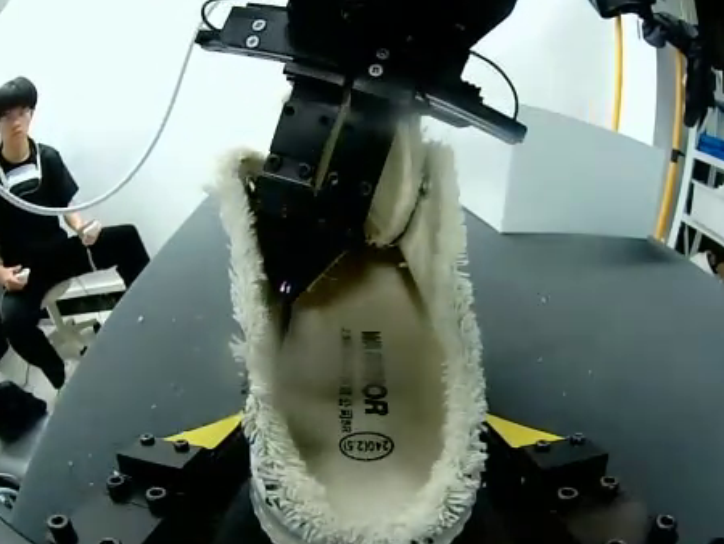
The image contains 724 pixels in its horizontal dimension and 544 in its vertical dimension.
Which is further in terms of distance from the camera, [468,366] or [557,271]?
[557,271]

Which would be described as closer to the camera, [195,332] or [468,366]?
[468,366]

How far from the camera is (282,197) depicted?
12.5cm

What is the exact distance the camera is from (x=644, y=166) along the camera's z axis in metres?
0.325

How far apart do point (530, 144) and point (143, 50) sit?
1.640 metres

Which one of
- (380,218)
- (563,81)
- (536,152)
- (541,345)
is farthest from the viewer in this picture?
(563,81)

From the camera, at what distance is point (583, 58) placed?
50.77 inches

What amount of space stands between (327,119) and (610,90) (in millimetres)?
2162

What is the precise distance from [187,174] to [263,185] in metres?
1.545

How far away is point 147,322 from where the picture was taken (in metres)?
0.195

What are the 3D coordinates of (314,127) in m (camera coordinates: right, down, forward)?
(-0.018, -0.054, 0.118)

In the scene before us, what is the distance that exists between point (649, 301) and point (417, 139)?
26.3 cm

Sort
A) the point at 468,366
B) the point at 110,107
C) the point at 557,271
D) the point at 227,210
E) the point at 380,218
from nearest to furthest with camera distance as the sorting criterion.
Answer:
1. the point at 468,366
2. the point at 227,210
3. the point at 380,218
4. the point at 557,271
5. the point at 110,107

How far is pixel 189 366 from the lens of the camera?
0.159 m

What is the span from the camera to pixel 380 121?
117 mm

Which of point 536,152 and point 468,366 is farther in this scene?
point 536,152

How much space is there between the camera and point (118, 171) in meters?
1.289

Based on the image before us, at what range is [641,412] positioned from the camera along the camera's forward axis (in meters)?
0.121

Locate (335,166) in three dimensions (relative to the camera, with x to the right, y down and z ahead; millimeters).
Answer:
(-10, -40, 123)

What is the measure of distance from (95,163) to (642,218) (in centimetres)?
198.2

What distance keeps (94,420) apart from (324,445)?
124 millimetres

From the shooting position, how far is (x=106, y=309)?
5.146 feet

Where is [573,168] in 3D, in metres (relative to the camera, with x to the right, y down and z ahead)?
(0.236, -0.122, 0.317)
